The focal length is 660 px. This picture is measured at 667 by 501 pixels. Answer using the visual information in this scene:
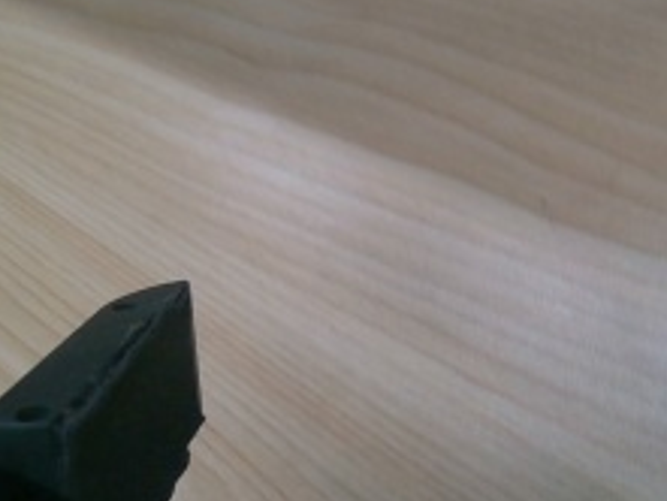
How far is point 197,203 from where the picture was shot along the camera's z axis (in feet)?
0.57

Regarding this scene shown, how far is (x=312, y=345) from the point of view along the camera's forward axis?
148mm

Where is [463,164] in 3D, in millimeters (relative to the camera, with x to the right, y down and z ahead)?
(33, -22, 166)

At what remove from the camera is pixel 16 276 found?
6.83 inches

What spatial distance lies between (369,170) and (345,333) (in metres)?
0.05

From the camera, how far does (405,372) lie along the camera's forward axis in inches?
5.54

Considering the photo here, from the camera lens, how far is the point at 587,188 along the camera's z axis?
0.16m

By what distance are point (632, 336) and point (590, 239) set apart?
0.083ft

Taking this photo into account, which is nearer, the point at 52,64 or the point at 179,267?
the point at 179,267

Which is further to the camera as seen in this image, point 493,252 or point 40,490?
point 493,252

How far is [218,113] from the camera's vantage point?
7.33 inches

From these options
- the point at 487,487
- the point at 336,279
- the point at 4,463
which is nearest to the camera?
the point at 4,463

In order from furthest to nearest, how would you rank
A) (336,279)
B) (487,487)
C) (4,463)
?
(336,279)
(487,487)
(4,463)

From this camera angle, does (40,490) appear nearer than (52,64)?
Yes

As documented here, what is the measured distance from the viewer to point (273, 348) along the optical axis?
150 mm

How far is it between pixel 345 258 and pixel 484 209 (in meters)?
0.04

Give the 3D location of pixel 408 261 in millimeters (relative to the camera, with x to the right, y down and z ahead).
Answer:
(18, 3, 155)

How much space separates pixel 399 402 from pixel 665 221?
75 millimetres

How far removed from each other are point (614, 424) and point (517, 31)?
0.11m

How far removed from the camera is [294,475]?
0.440 feet

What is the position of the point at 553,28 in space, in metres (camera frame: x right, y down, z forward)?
(0.063, -0.063, 0.182)

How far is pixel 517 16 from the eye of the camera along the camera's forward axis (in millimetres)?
186

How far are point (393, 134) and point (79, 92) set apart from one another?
9.5cm
